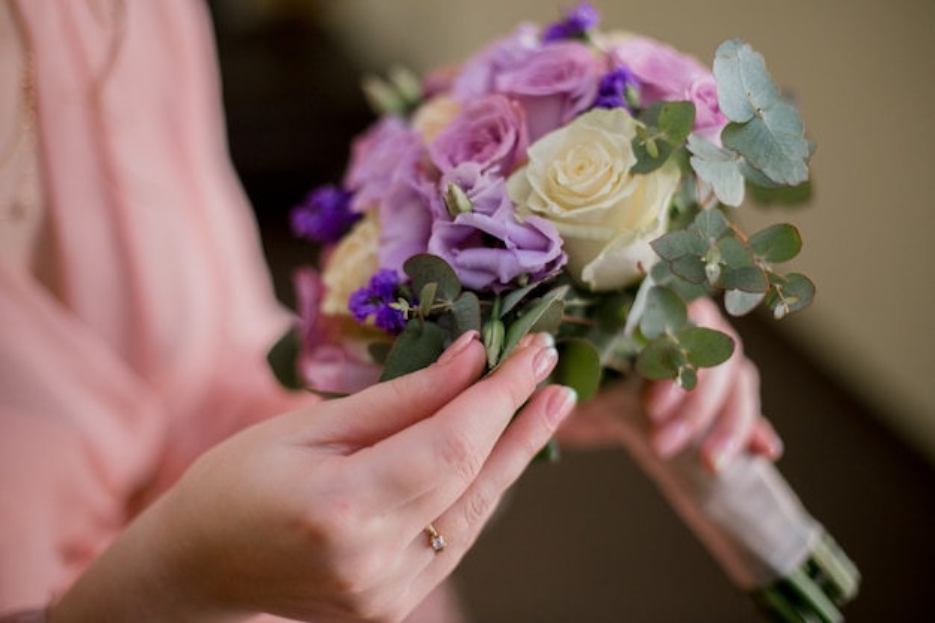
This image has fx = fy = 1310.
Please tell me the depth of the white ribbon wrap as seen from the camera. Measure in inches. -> Maybe 25.0 inches.
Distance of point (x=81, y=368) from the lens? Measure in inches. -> It's about 26.9 inches away.
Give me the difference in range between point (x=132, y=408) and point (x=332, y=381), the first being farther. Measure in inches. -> About 6.4 inches further away.
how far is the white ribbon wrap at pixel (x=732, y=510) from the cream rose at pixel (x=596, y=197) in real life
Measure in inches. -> I'd say 8.6 inches.
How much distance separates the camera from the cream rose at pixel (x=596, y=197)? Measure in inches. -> It's about 19.2 inches away.
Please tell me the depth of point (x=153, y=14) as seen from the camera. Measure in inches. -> Maybe 29.2 inches.
